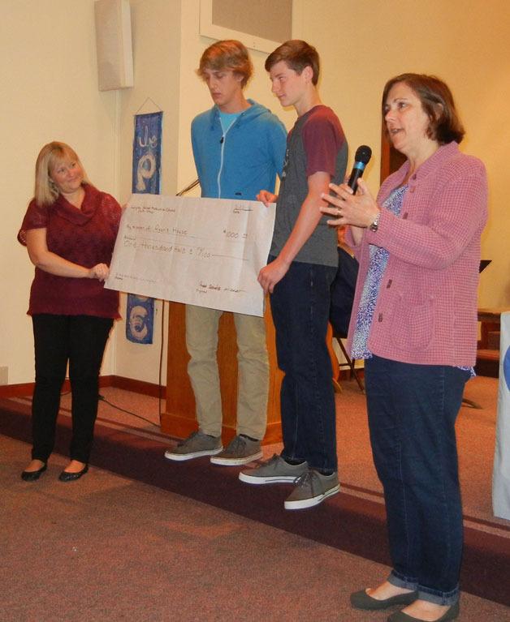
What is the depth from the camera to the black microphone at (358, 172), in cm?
196.3
